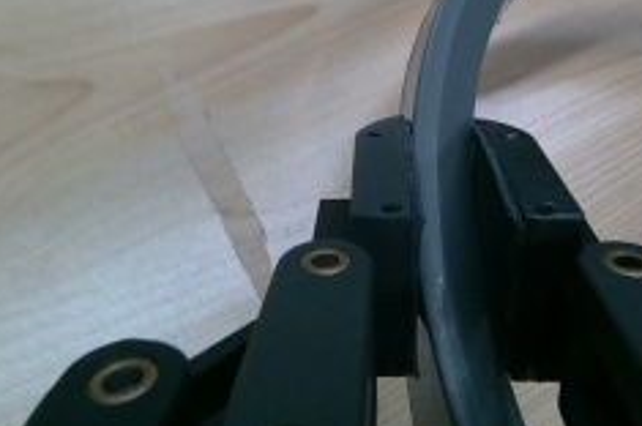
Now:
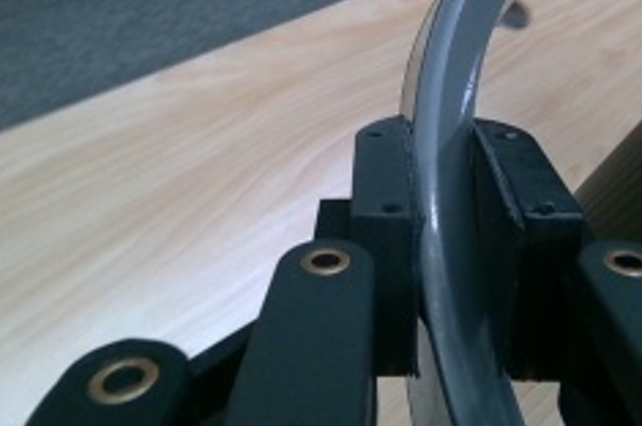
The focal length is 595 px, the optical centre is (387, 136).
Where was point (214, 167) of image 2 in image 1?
out of view
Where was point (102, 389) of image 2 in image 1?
on the gripper
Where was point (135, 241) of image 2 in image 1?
out of view
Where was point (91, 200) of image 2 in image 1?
out of view
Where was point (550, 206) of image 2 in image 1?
on the gripper
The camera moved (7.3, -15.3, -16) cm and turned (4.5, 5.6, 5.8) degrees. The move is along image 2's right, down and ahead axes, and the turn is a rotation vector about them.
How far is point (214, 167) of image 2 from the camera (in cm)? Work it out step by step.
Match in image 1: out of view, so can't triangulate
Estimated depth ≈ 42.3 cm
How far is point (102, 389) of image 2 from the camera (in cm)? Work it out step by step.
Match in image 1: it moves with the camera, so can't triangulate
Estimated depth ≈ 5.5 cm
